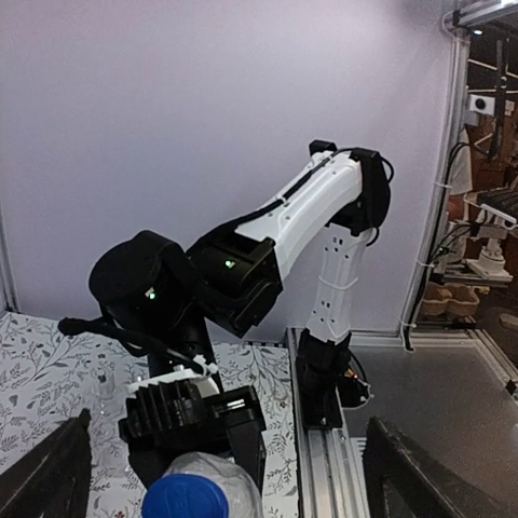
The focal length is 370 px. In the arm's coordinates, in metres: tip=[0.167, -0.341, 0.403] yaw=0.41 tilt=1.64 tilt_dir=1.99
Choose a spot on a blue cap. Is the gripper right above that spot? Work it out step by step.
Blue cap: pixel (178, 495)
Where the gripper would land: (220, 499)
Error right in the image ≈ -0.014 m
Error up in the image ≈ 0.002 m
Image right, in the arm's axes = (cos(yaw), sin(yaw)) = (cos(0.41), sin(0.41)) = (0.917, 0.399)
Image up, in the arm's axes = (-sin(yaw), cos(yaw)) = (-0.399, 0.917)
Move = error right · image right + error up · image up = -0.014 · (0.917, 0.399) + 0.002 · (-0.399, 0.917) = (-0.014, -0.004) m
Goal = tip + move = (0.167, -0.341) + (-0.014, -0.004) = (0.153, -0.345) m
Length of the move = √((-0.014)² + (-0.004)²) = 0.015 m
Lined up (within 0.02 m)? 0.015 < 0.02, so yes
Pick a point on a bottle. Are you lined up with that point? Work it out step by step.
Bottle: pixel (202, 485)
Where the gripper would land: (220, 499)
Error right in the image ≈ -0.007 m
Error up in the image ≈ 0.005 m
Image right, in the arm's axes = (cos(yaw), sin(yaw)) = (cos(0.41), sin(0.41)) = (0.917, 0.399)
Image up, in the arm's axes = (-sin(yaw), cos(yaw)) = (-0.399, 0.917)
Move = error right · image right + error up · image up = -0.007 · (0.917, 0.399) + 0.005 · (-0.399, 0.917) = (-0.008, 0.002) m
Goal = tip + move = (0.167, -0.341) + (-0.008, 0.002) = (0.159, -0.339) m
Length of the move = √((-0.008)² + 0.002²) = 0.008 m
Lined up (within 0.02 m)? 0.008 < 0.02, so yes
